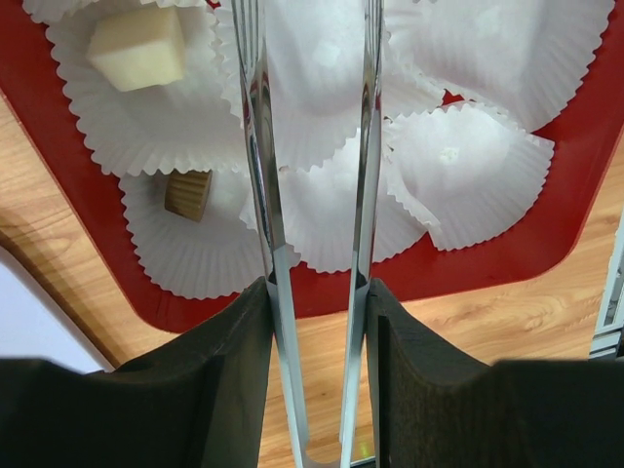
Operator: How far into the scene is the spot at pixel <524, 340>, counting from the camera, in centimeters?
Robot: 32.1 centimeters
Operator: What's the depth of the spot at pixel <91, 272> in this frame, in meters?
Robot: 0.229 meters
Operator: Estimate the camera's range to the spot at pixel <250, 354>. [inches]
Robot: 4.1 inches
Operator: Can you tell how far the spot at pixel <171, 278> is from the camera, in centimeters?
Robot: 19.0 centimeters
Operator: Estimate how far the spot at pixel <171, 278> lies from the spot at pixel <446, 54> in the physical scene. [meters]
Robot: 0.151 meters
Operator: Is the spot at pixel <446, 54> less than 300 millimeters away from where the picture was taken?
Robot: yep
